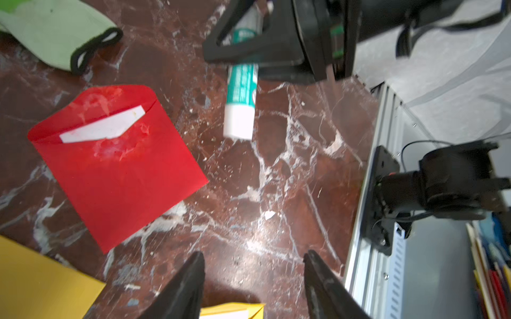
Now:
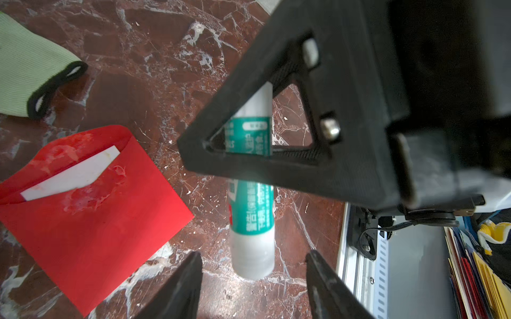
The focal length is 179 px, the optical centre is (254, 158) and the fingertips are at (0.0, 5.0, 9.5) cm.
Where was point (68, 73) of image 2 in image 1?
[106, 37]
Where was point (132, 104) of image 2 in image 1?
[159, 73]
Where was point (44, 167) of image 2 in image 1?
[81, 114]
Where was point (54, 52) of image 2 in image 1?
[96, 19]
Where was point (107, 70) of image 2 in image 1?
[139, 40]
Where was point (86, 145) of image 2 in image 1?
[117, 100]
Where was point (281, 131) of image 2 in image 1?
[297, 116]
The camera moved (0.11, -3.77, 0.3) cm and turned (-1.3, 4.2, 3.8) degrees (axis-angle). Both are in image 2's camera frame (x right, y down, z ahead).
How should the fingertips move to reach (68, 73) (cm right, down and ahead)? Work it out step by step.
Match in image 1: (106, 37)
Lens distortion: small
Without the rotation = (106, 37) rotated by (1.3, -4.2, -3.8) degrees = (71, 34)
Disparity in y = 34 - 73 = -39 px
Pixels from centre = 34 - 158 = -124 px
Depth = (focal length * move down - pixels from centre * move ahead) / disparity = (179 * (-3.77) - (-124) * 0.3) / (-39) = (-674.83 - (-37.2)) / (-39) = -637.63 / (-39) = 16.3 cm
Right of the camera: about -17.0 cm
Down from the camera: about -7.3 cm
From the fingertips = (right, down, depth) - fingertips = (-17.0, -7.3, 16.3) - (0.0, 5.0, 9.5) = (-17.0, -12.3, 6.8) cm
Would the fingertips close on that exact spot? no
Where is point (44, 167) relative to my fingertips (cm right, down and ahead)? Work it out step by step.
Match in image 1: (81, 114)
Lens distortion: small
Without the rotation = (81, 114) rotated by (1.3, -4.2, -3.8) degrees = (50, 119)
Disparity in y = 119 - 167 = -48 px
Pixels from centre = 119 - 158 = -39 px
Depth = (focal length * move down - pixels from centre * move ahead) / disparity = (179 * (-3.77) - (-39) * 0.3) / (-48) = (-674.83 - (-11.7)) / (-48) = -663.13 / (-48) = 13.8 cm
Right of the camera = (x - centre x) * depth / focal length = (44 - 254) * 13.8 / 179 = -16.2 cm
Down from the camera = (y - centre y) * depth / focal length = (167 - 158) * 13.8 / 179 = 0.7 cm
From the fingertips = (right, down, depth) - fingertips = (-16.2, 0.7, 13.8) - (0.0, 5.0, 9.5) = (-16.2, -4.3, 4.3) cm
Would the fingertips close on that exact spot? no
